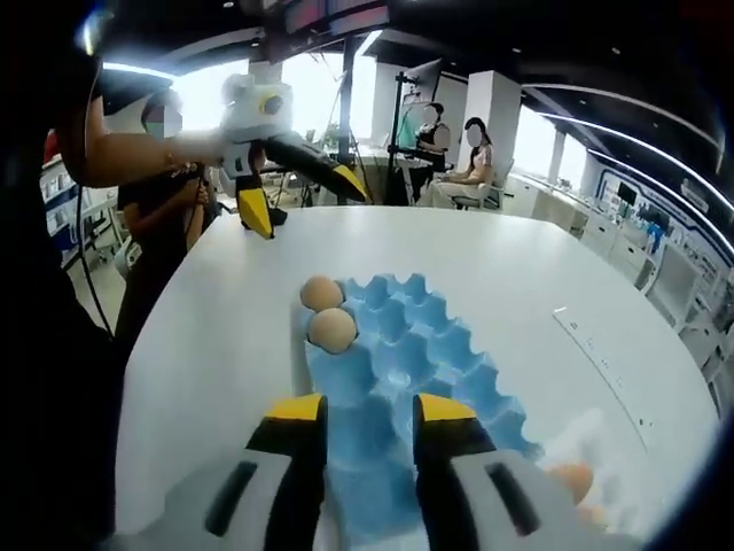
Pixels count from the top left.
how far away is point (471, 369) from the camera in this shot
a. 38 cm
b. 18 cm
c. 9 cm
b
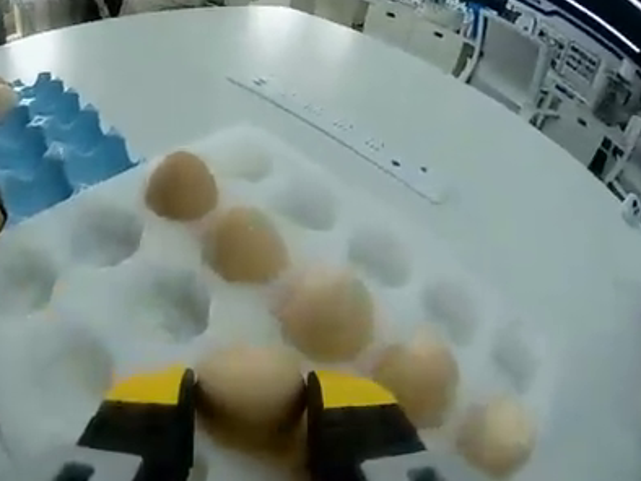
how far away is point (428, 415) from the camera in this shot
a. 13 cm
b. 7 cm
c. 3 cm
a
